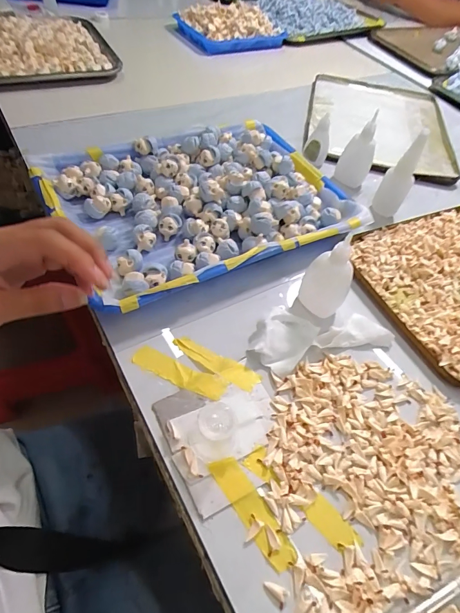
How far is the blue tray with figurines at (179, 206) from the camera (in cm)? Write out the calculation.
Edge pixels: (89, 304), (360, 206)
True span ≈ 34.5 cm
Span in pixels = √((360 - 89)² + (304 - 206)²) = 288 px
Focal length ≈ 360 px
Depth = focal length × true span / span in pixels = 360 × 34.5 / 288 = 43.1 cm
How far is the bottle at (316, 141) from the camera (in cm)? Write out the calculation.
Edge pixels: (329, 114), (306, 159)
True span ≈ 7.3 cm
Span in pixels = √((329 - 306)² + (159 - 114)²) = 51 px
Depth = focal length × true span / span in pixels = 360 × 7.3 / 51 = 51.5 cm
